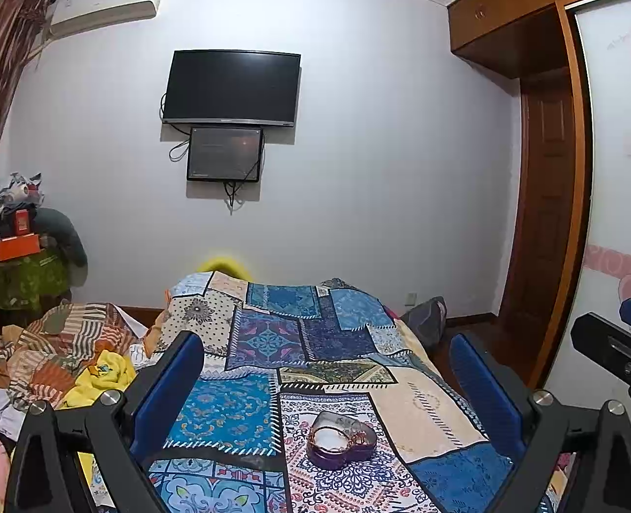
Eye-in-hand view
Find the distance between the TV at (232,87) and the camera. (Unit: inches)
The camera is 54.5 inches from the TV at (232,87).
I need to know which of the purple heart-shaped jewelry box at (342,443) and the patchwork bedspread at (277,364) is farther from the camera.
The patchwork bedspread is further away.
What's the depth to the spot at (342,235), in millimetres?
About 1783 millimetres from the camera.
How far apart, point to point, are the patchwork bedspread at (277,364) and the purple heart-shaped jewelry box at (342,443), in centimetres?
It's about 33.9 centimetres.
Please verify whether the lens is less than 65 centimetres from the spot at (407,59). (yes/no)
No
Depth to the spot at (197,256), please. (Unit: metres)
Around 1.633 metres.
